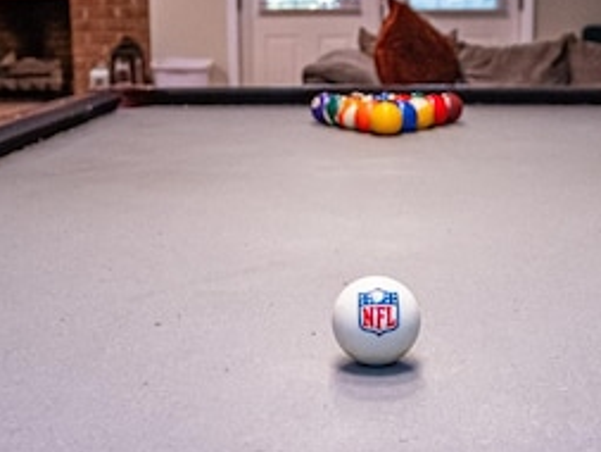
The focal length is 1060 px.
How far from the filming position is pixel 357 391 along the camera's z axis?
3.04ft

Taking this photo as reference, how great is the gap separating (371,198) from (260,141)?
32.9 inches

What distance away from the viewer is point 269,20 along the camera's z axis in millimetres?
7014

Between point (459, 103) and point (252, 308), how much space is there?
2.04 metres

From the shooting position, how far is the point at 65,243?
1539 mm

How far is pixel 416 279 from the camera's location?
4.30ft

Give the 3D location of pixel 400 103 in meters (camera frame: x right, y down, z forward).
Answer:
(0.27, -0.32, 2.81)

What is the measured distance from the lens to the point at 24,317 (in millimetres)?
1175

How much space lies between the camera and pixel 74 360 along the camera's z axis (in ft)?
3.36

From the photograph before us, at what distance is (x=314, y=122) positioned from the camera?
3041 mm

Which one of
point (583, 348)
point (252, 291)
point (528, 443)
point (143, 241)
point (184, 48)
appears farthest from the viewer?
point (184, 48)

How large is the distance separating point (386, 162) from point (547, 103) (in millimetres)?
1398

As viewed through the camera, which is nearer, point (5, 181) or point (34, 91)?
point (5, 181)

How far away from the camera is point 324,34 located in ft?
23.0

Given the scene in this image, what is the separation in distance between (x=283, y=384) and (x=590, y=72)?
4.93 m

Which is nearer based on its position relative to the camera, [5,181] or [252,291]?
[252,291]

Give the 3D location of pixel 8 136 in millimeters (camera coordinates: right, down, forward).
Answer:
(-631, -192, 2379)

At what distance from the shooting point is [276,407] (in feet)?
2.92

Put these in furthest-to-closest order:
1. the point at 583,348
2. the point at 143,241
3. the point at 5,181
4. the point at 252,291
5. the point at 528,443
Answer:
the point at 5,181
the point at 143,241
the point at 252,291
the point at 583,348
the point at 528,443

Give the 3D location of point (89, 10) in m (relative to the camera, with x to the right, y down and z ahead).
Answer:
(-1.36, -1.39, 7.08)

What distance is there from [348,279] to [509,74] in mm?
4533

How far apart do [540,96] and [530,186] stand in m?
1.62

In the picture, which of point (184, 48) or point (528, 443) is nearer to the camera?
point (528, 443)
